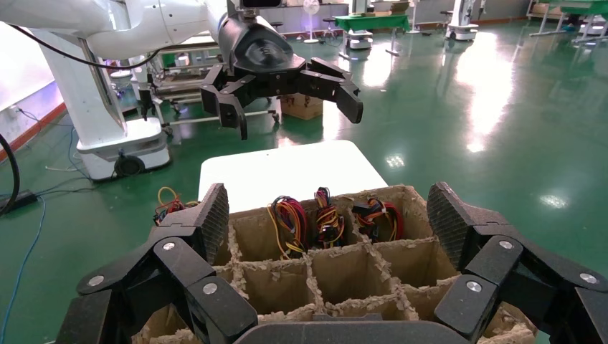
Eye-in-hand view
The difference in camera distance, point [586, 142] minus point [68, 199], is 0.4 meters.
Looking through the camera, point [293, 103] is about 3.3 meters away.
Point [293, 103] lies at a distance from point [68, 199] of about 2.1 meters.
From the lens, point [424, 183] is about 2.3 meters away.
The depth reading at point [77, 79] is 2.1 meters.
